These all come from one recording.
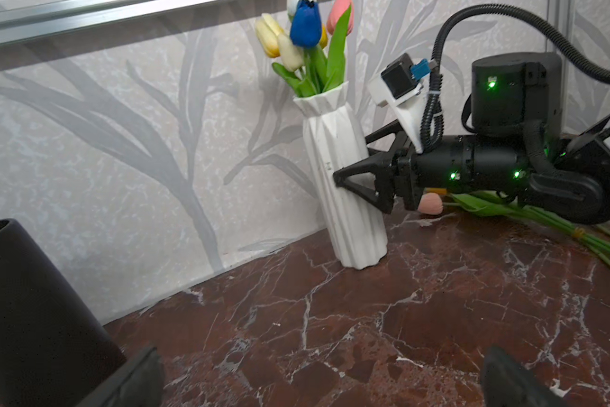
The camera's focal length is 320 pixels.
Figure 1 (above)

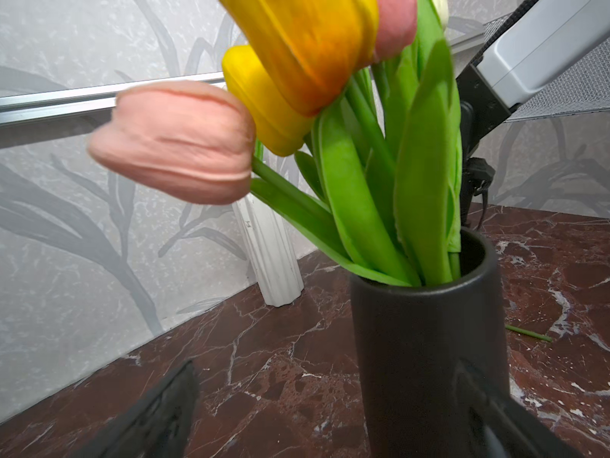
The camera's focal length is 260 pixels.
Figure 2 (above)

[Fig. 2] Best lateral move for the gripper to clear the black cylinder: left.
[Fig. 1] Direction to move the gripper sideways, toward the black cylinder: left.
